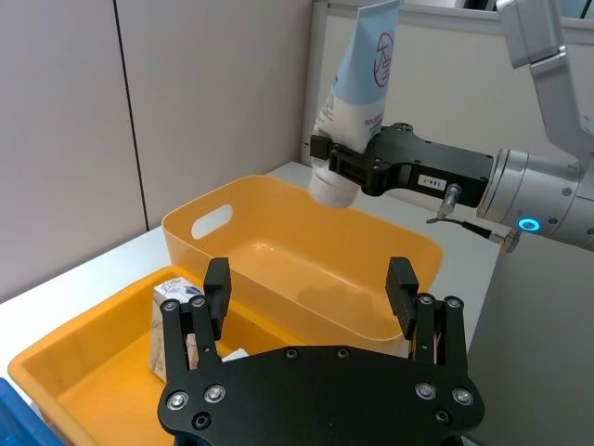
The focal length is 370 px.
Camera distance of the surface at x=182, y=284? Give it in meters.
Estimated at 0.333 m.

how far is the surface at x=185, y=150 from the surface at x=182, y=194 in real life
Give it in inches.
I get 3.1 in.

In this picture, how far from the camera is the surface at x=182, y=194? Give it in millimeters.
Estimated at 605 mm.

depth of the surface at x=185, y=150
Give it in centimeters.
56.1 cm from the camera.

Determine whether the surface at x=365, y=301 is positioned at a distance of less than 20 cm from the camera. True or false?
false

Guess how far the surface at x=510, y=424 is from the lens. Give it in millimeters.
Roughly 838 mm from the viewpoint.

